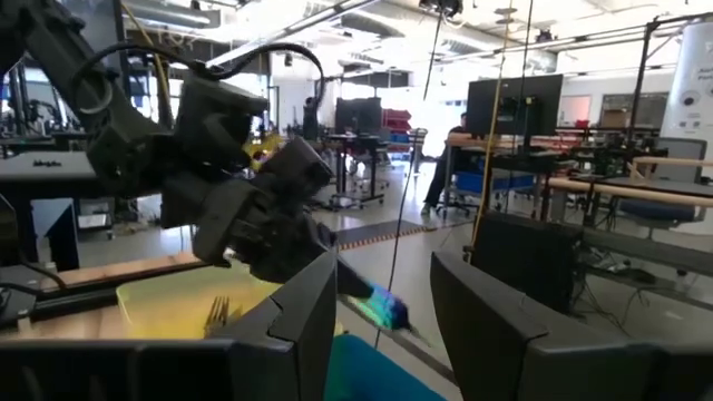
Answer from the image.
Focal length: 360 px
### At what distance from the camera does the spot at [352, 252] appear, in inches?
Estimated at 121.1 in.

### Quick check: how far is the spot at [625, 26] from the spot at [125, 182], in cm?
roughly 620.8 cm

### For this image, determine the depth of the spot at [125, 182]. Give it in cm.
Close to 32.3 cm.

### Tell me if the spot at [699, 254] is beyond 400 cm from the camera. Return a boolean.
False

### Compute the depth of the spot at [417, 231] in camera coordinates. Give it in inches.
147.6 in.

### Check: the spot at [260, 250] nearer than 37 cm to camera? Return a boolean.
True

